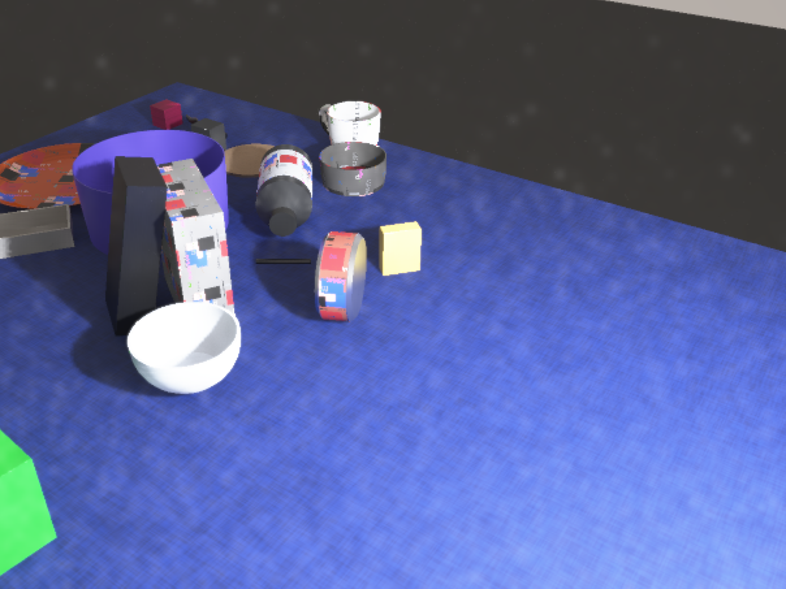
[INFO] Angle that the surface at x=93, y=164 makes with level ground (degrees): 88
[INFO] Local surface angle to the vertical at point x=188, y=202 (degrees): 90
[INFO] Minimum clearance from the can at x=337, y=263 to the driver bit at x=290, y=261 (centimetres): 6
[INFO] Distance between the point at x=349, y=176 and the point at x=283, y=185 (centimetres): 12
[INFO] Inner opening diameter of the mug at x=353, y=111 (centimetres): 7
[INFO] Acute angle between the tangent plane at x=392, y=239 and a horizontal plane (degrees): 89
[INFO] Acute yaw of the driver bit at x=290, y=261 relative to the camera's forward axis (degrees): 89
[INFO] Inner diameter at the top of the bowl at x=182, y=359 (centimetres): 9
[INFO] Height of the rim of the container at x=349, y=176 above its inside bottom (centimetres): 3
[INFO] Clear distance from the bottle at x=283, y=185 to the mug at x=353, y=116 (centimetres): 8
